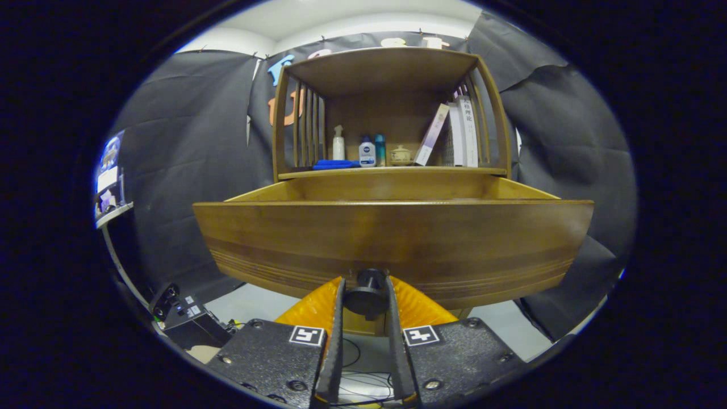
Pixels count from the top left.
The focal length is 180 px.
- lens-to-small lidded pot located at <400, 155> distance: 584 mm
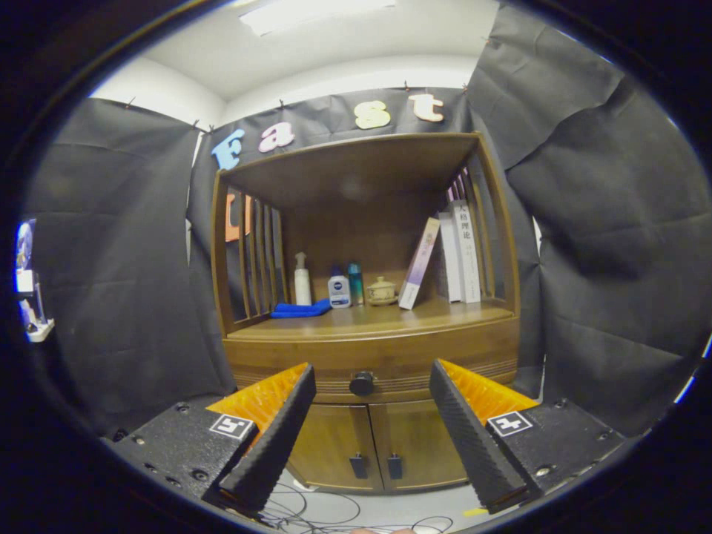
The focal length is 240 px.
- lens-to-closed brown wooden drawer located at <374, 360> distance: 343 mm
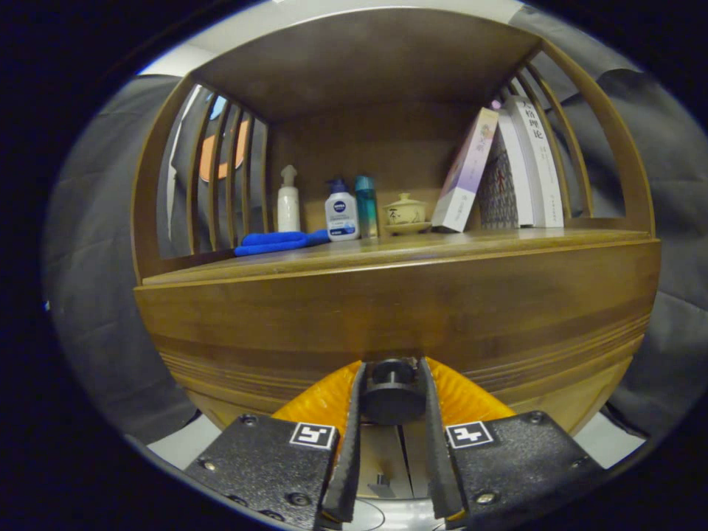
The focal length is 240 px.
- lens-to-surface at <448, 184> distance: 341 mm
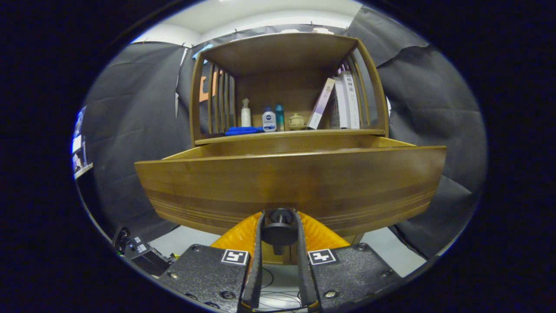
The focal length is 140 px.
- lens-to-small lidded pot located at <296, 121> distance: 552 mm
